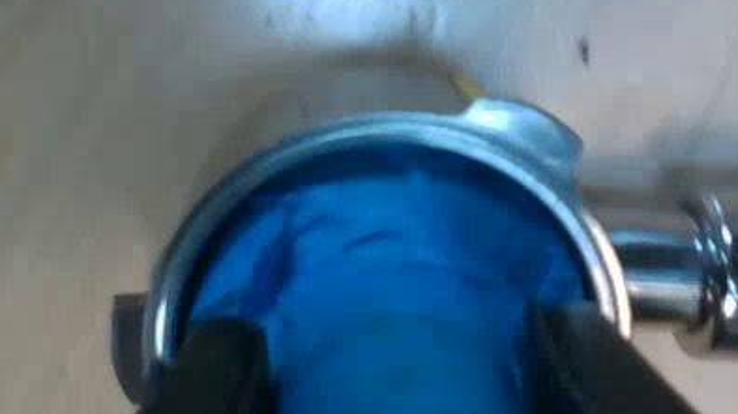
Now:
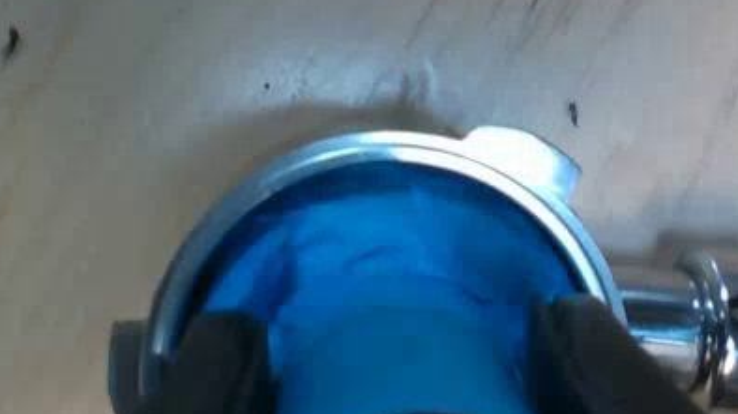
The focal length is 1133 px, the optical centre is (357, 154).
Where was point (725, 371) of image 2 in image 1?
[727, 314]
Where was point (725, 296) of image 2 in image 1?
[728, 239]
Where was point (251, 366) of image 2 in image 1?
on the gripper
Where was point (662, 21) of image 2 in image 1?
out of view
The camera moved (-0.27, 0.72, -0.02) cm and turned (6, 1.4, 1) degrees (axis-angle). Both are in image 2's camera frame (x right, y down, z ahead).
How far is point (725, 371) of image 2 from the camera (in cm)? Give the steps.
Same point in image 1: (727, 314)
Lens distortion: small
Corrected for the turn = (727, 314) rotated by (-6, -1.4, -1) degrees = (708, 429)
Shift in y = 429 - 371 = 58 px
Pixels from centre = 429 - 154 = 275 px
Depth = (focal length * move down - pixels from centre * move ahead) / shift = (1133 * 0.72 - 275 * (-0.02)) / 58 = (815.76 - (-5.5)) / 58 = 821.26 / 58 = 14.2 cm
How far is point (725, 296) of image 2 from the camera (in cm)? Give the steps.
Same point in image 1: (728, 239)
Lens distortion: small
Corrected for the turn = (728, 239) rotated by (-6, -1.4, -1) degrees = (705, 352)
Shift in y = 352 - 296 = 56 px
Pixels from centre = 352 - 154 = 198 px
Depth = (focal length * move down - pixels from centre * move ahead) / shift = (1133 * 0.72 - 198 * (-0.02)) / 56 = (815.76 - (-3.96)) / 56 = 819.72 / 56 = 14.6 cm
